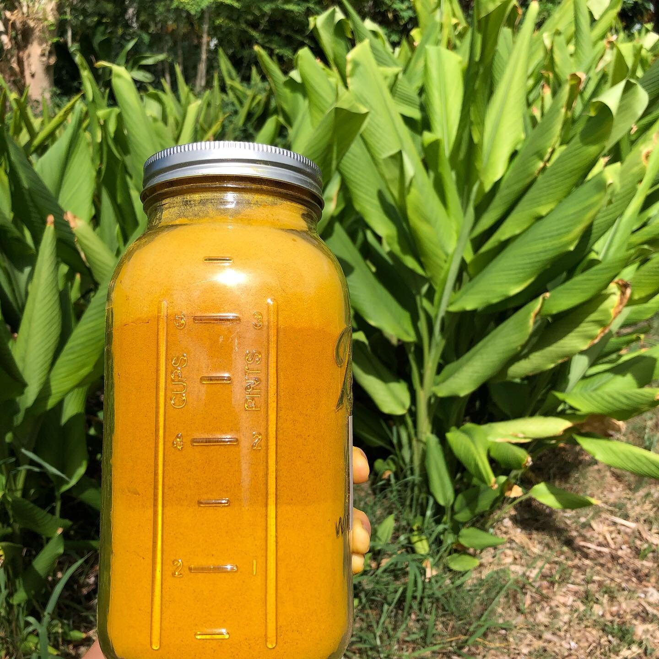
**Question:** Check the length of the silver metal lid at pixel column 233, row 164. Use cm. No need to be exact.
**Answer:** About 9 cm

